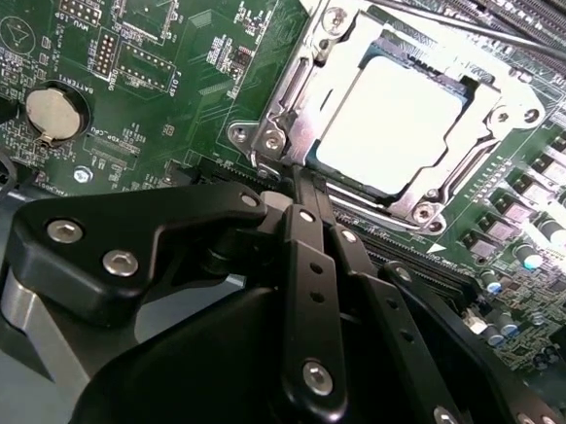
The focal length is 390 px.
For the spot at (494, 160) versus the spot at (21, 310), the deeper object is the spot at (494, 160).
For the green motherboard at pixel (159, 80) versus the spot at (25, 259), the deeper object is the green motherboard at pixel (159, 80).
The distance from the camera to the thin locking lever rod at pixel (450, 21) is 127 millimetres.
